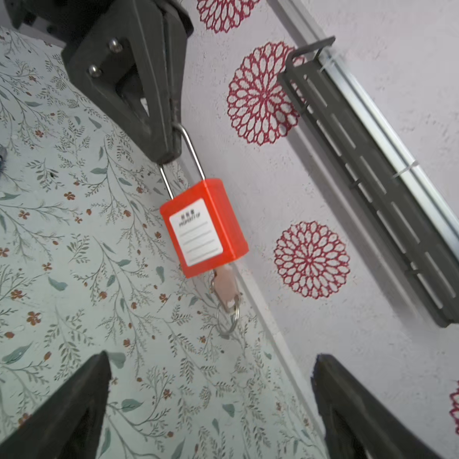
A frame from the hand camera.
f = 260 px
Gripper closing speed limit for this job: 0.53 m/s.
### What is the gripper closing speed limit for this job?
The gripper closing speed limit is 0.53 m/s.

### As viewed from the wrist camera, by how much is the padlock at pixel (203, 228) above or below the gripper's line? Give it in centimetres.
Up by 2.0 centimeters.

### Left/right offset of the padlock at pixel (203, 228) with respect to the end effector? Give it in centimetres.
Left by 0.4 centimeters.

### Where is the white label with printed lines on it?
On the front of the padlock

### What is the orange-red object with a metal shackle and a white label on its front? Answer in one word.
Padlock

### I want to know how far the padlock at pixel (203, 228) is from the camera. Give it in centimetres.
14.3 centimeters.

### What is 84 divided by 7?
It is 12

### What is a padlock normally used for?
It is used to lock something shut so that others cannot open it.

